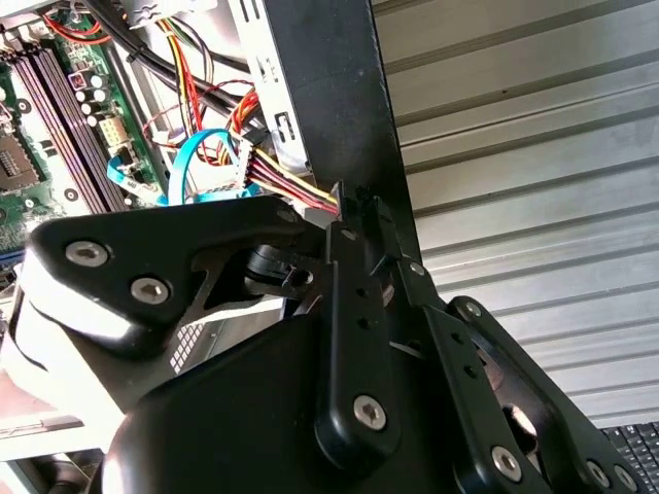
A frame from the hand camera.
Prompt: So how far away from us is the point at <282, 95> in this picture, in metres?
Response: roughly 0.154 m

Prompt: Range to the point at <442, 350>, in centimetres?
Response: roughly 8.8 cm

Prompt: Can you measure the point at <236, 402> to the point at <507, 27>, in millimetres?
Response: roughly 319 mm

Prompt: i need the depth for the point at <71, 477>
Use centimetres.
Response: roughly 53.0 cm

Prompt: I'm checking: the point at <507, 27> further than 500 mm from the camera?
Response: no

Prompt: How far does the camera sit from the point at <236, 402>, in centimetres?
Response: roughly 6.5 cm

